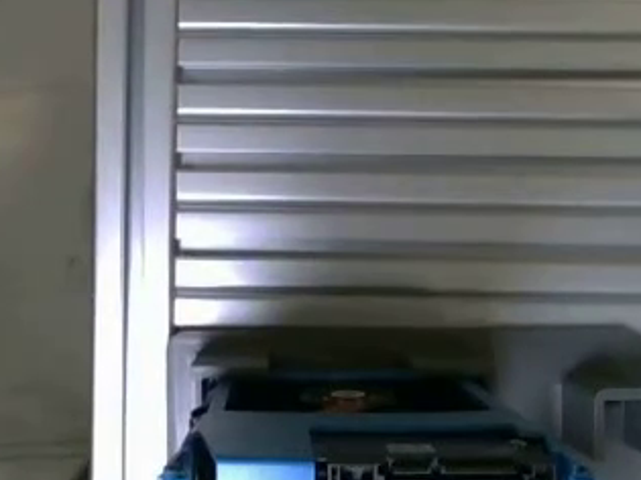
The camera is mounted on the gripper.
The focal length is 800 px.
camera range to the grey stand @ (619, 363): 37.6 cm
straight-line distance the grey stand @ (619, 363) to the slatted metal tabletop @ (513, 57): 14.7 cm
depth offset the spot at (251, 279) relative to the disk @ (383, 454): 14.5 cm
